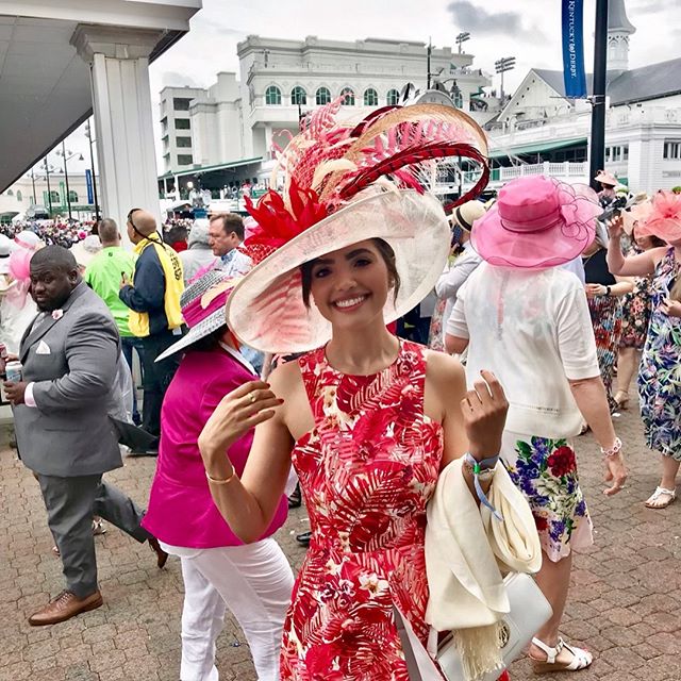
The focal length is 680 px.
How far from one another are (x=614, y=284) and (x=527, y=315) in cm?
372

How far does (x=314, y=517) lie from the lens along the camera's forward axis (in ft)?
5.89

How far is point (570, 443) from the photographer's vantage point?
2.81 m

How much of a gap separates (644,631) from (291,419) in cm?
241

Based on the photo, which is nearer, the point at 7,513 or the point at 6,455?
the point at 7,513

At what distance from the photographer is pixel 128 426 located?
3682 mm

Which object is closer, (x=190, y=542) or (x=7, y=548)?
(x=190, y=542)

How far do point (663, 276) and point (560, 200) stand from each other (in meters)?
2.13

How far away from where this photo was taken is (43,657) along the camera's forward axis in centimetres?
330

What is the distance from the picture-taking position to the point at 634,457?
5.56 m

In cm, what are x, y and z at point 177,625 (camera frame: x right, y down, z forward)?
(-84, 147, 350)

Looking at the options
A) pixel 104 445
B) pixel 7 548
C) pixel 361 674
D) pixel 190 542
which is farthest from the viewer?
pixel 7 548

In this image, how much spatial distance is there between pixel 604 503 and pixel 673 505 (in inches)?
17.1

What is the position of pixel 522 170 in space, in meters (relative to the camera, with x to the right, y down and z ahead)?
(1.20, -1.12, 4.45)

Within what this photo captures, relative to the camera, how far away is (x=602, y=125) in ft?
29.5

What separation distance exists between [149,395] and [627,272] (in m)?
4.24

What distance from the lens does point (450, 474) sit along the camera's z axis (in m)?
1.66

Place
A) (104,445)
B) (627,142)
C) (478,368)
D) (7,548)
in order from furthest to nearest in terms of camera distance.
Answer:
(627,142) > (7,548) > (104,445) > (478,368)

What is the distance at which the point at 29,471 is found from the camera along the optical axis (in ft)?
19.2

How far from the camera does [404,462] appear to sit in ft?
5.53

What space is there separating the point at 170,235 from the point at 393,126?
294 inches

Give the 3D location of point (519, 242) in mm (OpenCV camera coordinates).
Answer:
(732, -402, 2766)

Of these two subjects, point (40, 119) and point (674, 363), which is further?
point (40, 119)
